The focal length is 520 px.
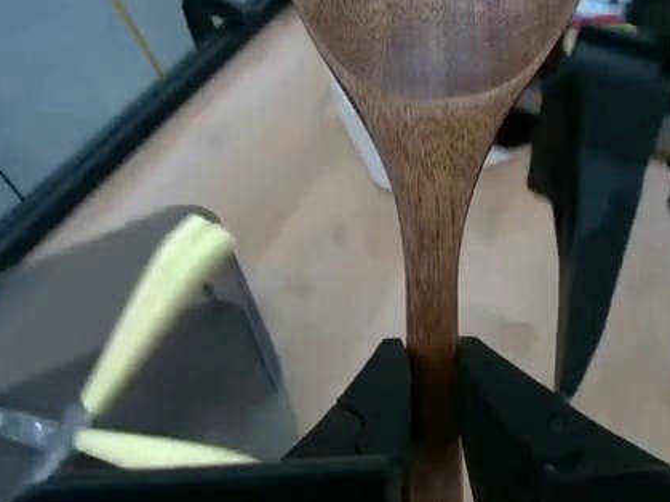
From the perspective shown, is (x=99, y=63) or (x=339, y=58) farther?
(x=99, y=63)

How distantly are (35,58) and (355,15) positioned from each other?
2587mm

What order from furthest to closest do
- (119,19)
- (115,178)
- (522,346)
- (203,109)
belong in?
(119,19) → (203,109) → (115,178) → (522,346)

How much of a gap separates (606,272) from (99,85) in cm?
227.8

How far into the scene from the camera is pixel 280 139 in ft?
1.434

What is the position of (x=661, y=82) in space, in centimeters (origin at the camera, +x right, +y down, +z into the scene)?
(7.5, -3.9, 11.3)

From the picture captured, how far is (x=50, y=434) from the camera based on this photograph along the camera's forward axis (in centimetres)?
27.3

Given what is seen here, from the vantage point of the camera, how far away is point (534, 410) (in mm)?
70

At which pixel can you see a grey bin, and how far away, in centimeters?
(197,374), 31.7 centimeters

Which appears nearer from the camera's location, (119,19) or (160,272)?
(160,272)

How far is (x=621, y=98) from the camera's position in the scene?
0.382ft

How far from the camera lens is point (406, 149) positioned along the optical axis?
9.6 centimetres

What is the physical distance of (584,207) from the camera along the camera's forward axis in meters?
0.117

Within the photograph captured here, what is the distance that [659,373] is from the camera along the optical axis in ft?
0.904

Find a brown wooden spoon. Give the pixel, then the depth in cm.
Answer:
[427,119], 9.4 cm

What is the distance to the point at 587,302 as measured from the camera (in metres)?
0.112

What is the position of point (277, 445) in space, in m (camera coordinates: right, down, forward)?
(-0.031, 0.106, 0.283)

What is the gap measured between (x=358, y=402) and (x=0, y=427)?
304 mm

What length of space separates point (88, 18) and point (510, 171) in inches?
100.51
